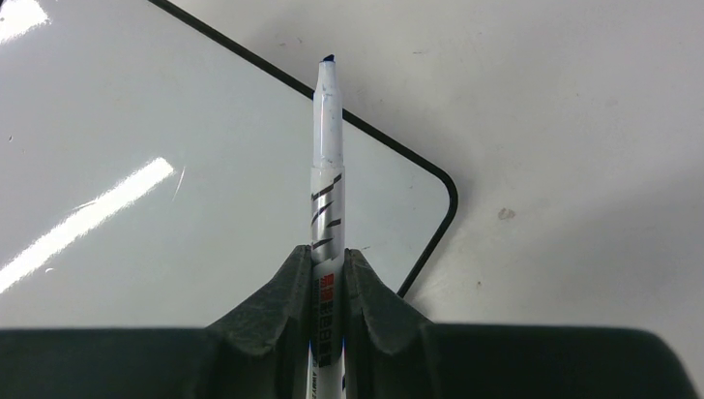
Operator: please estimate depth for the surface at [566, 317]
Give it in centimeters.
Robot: 28.2 cm
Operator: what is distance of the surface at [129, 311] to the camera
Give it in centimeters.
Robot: 26.4 cm
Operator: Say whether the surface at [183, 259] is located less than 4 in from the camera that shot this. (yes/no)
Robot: no
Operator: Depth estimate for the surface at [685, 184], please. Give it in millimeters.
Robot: 268 mm
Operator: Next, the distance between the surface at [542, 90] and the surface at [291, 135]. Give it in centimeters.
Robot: 18.1 cm
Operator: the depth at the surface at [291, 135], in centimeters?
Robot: 25.5 cm
